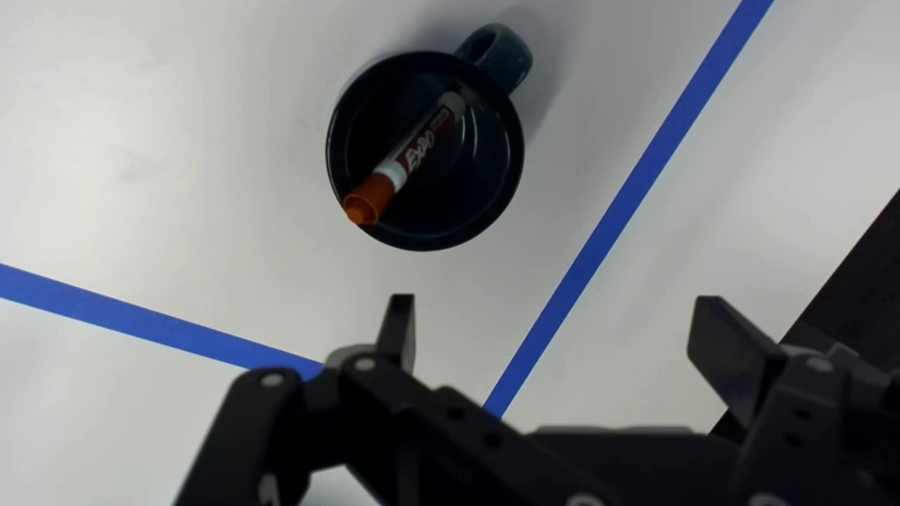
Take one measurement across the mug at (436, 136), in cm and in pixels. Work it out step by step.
True span ≈ 10.1 cm
Edges: (409, 52), (470, 239)
Span in the image = √((470 - 409)² + (239 - 52)²) = 197 px
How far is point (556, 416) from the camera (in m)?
0.48
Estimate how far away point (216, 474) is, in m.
0.08
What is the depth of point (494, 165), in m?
0.29
